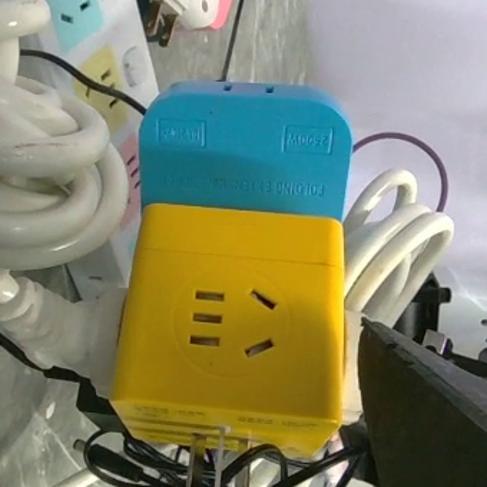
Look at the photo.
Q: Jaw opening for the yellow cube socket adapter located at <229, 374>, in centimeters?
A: 5.6 centimeters
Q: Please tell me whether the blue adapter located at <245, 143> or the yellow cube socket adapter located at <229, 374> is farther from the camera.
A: the blue adapter
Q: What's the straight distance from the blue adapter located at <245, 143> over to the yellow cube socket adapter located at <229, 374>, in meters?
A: 0.069 meters
